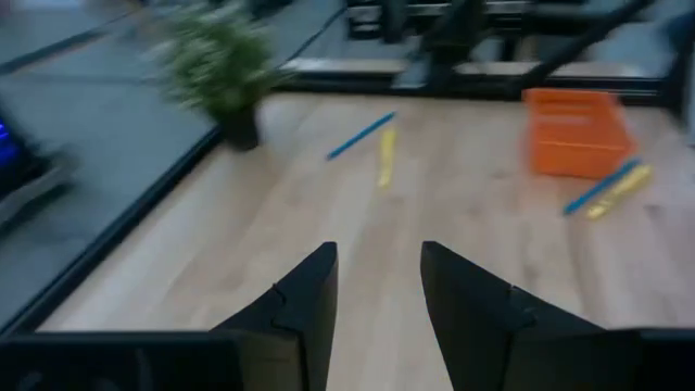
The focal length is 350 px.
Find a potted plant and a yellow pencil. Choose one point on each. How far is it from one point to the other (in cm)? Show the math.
Potted plant: pixel (220, 75), depth ≈ 46.2 cm
Yellow pencil: pixel (633, 180), depth ≈ 43.7 cm
Difference in the image plane ≈ 54.5 cm
Depth difference = 46.2 − 43.7 = 2.5 cm
Straight-line distance = √(difference in the image plane² + depth difference²) = √(54.5² + 2.5²) = 54.6 cm
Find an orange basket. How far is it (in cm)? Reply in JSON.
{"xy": [572, 123], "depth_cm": 54.2}
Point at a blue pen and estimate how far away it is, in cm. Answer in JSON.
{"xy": [568, 211], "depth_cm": 41.9}
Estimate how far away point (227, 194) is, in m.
0.511
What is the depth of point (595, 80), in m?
0.618
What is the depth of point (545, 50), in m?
0.846
